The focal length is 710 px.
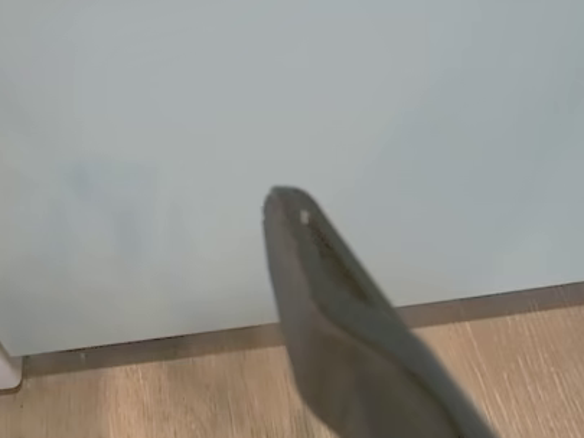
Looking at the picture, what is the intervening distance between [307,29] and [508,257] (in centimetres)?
22.0

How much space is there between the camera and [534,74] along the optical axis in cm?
27.8

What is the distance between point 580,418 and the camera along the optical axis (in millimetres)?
491

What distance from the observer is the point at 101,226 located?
12.08 inches

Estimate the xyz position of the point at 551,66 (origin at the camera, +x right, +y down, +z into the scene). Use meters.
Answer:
(0.092, -0.056, 0.276)

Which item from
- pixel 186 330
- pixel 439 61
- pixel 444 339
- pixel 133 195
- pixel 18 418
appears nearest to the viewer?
pixel 439 61

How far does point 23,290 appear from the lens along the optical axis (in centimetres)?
34.3

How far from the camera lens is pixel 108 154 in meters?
0.265

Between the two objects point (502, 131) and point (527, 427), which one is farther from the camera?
point (527, 427)

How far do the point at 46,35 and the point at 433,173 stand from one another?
18.1 cm

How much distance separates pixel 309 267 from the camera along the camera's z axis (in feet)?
0.286

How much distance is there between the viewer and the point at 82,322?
38.3 centimetres

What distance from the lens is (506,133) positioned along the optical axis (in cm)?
30.8

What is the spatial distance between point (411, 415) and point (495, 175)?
10.71 inches

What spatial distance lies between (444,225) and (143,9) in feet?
0.676

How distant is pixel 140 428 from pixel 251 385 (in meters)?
0.078

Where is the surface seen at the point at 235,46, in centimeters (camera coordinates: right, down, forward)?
(-1.7, -5.7, 23.1)

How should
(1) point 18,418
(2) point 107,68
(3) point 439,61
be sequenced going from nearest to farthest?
(2) point 107,68 → (3) point 439,61 → (1) point 18,418

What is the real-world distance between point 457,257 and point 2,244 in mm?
231

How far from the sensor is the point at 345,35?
238 millimetres

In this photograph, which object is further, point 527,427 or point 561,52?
point 527,427

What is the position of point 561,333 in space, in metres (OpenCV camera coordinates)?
(0.171, 0.072, 0.520)

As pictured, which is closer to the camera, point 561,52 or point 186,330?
point 561,52
